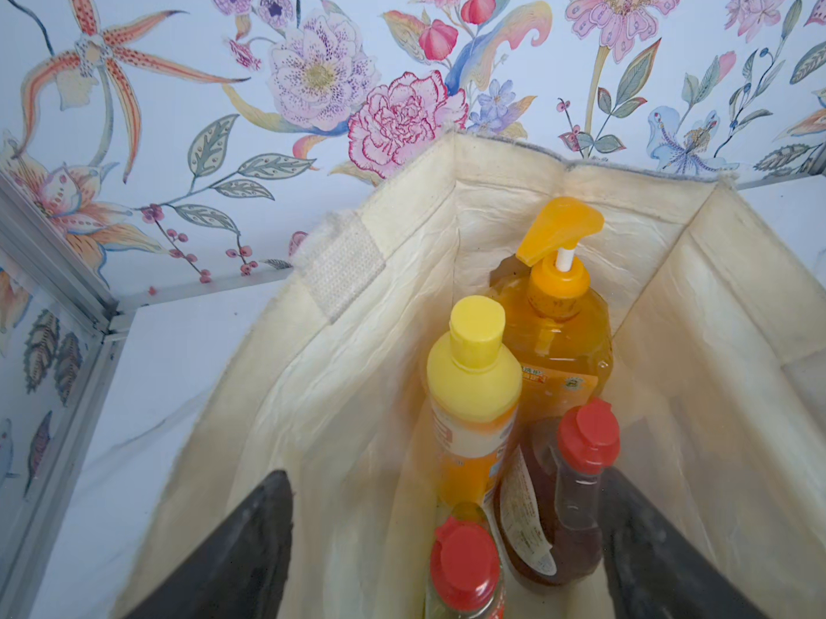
1. Advance the TCP 190 millimetres along its approach direction: would it remain short of the dark-red bottle near (547, 501)? Yes or no?
no
2. which way to nudge the arm for the dark-red bottle near (547, 501), left or right
right
3. Determine if the red cap near (589, 426) is positioned left of the end effector. Yes or no?
no
4. Where is the yellow cap near (477, 324) left-right relative to the gripper fingers, and how far? [mm]
15 millimetres right
5. Quick check: fingertips to the yellow cap near (477, 324), along the approach axis, how far? [mm]
95 millimetres
6. find the forward offset of the red cap near (589, 426) from the fingertips along the gripper's axis
[mm]
76 millimetres
